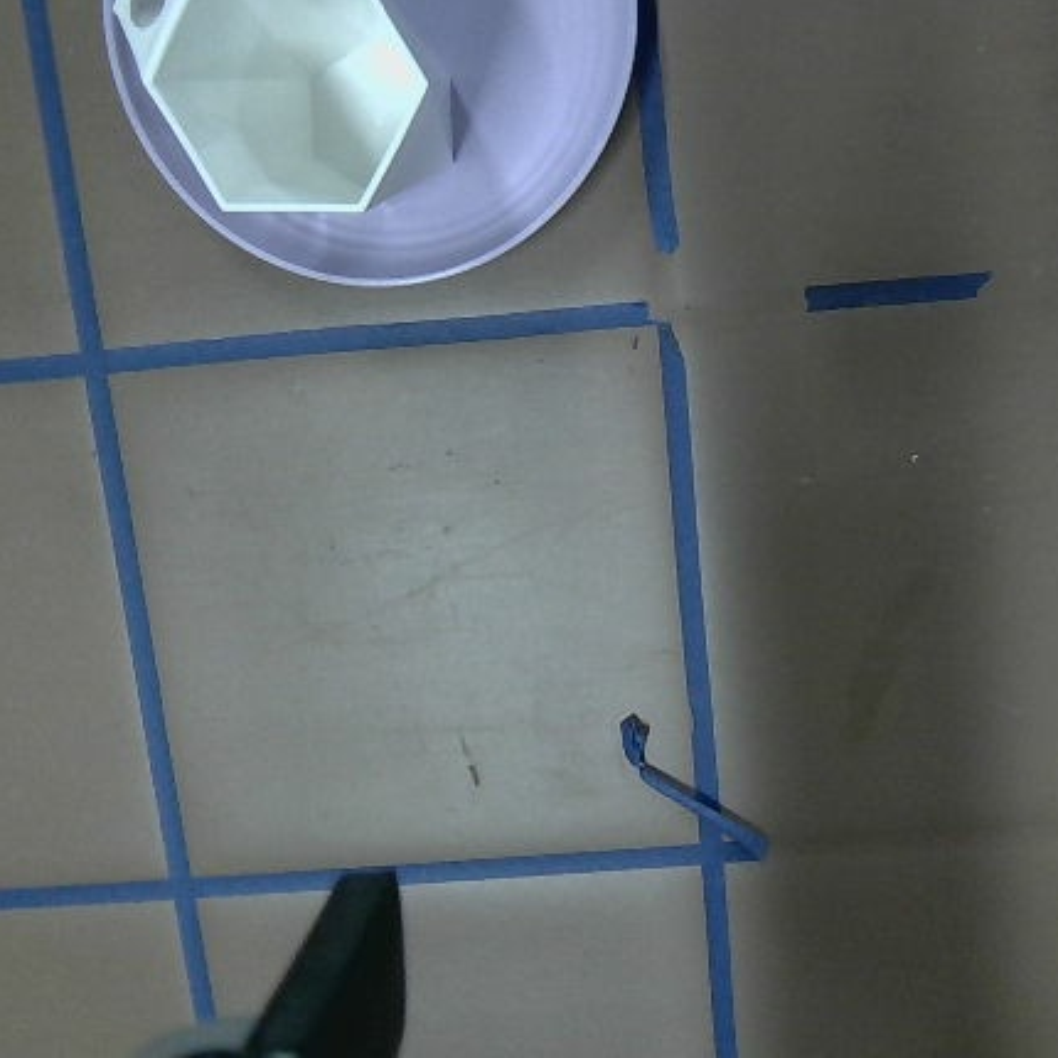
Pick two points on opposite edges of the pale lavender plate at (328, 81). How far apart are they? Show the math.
Physical size ≈ 19.2 cm
Opposite edges: (116, 81), (626, 81)
Apparent size = 626 − 116 = 510 px
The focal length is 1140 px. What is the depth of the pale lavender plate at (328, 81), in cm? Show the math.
Depth = focal length × physical size / apparent size = 1140 × 19.2 / 510 = 42.9 cm
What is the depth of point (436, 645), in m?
0.490
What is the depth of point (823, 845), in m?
0.503
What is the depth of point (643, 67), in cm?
44.2
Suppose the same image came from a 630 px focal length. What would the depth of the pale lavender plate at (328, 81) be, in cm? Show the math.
Depth = focal length × physical size / apparent size = 630 × 19.2 / 510 = 23.7 cm
